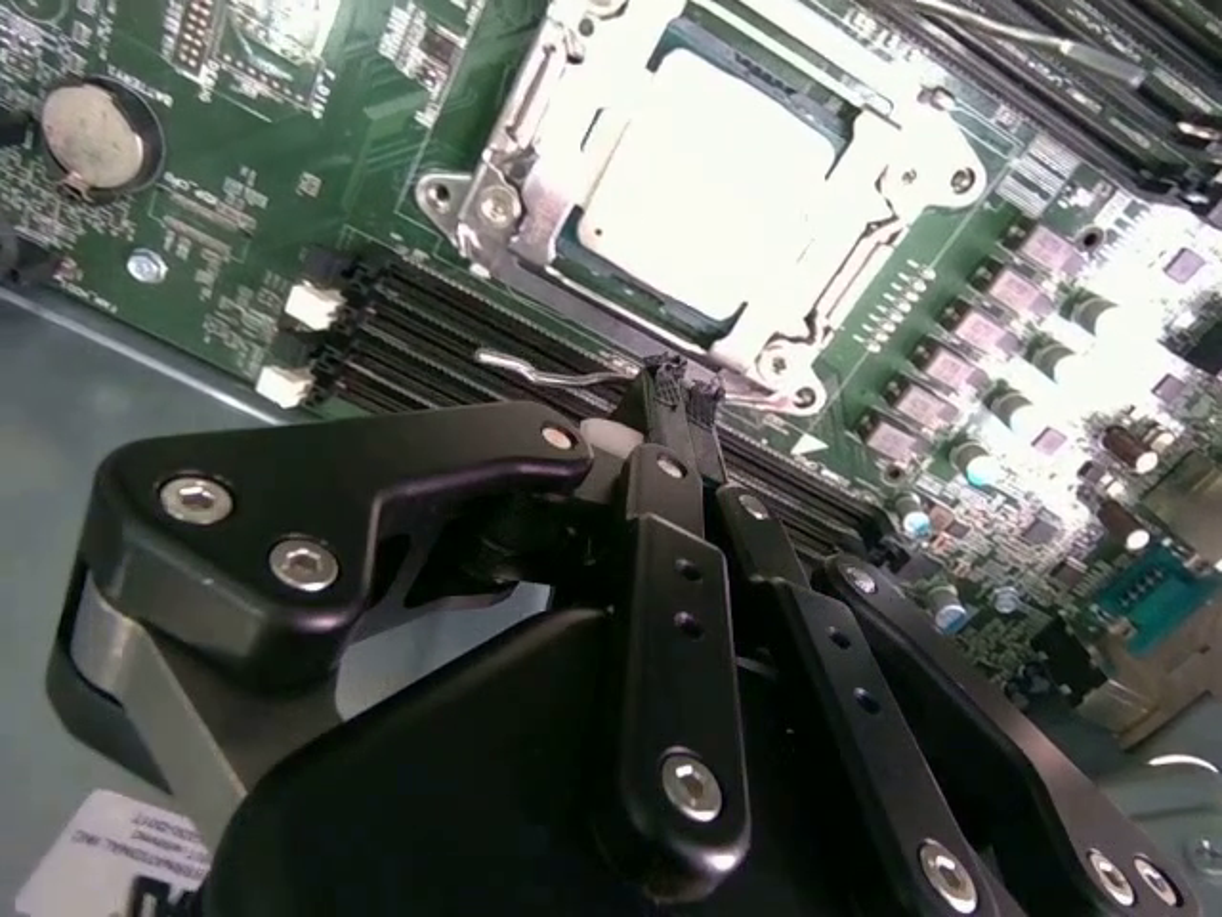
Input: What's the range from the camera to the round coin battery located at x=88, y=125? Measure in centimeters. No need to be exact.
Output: 15
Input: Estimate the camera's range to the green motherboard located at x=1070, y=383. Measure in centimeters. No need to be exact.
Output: 17
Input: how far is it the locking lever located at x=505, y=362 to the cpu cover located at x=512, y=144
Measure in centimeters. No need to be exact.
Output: 5
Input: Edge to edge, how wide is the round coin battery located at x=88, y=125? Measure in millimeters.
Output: 25
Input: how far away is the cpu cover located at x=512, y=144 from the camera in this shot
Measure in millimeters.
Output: 150
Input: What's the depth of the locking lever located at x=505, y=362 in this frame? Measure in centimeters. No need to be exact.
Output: 17
